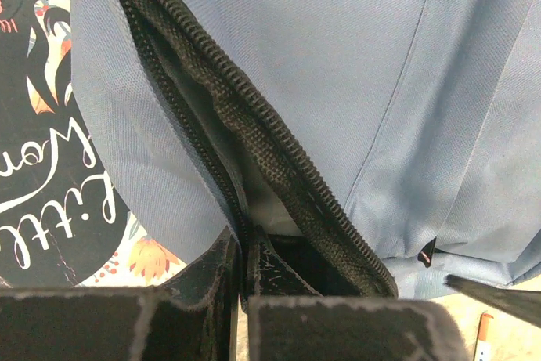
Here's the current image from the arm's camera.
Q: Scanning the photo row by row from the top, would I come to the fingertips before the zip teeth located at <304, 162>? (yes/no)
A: No
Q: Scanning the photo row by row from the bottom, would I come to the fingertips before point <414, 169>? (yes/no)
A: Yes
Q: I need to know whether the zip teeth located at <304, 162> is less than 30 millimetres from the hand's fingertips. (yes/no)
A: No
